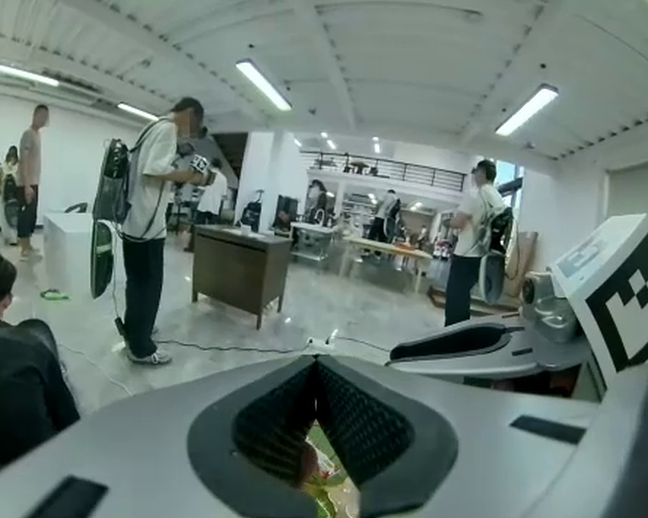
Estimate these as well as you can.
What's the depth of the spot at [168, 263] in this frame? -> 268.5 cm
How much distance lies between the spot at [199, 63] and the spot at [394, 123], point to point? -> 311.9 cm
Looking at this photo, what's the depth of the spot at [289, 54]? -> 193.5 cm
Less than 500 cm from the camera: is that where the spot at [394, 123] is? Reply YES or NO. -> YES
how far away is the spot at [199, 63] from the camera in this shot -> 205.0 cm
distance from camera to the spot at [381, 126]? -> 335.9 cm
